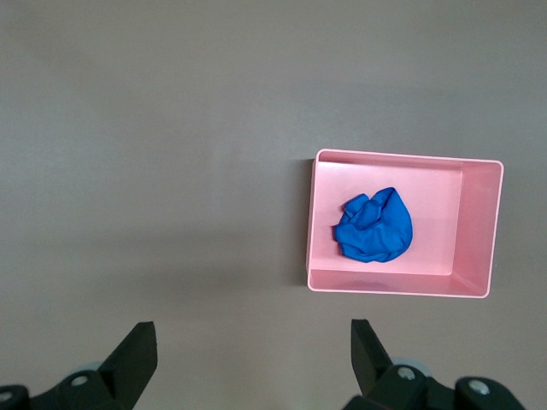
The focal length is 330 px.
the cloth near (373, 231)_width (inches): 5.9
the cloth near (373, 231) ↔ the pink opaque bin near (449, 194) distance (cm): 18.0
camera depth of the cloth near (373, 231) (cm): 62.8
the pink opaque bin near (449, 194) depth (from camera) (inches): 26.0
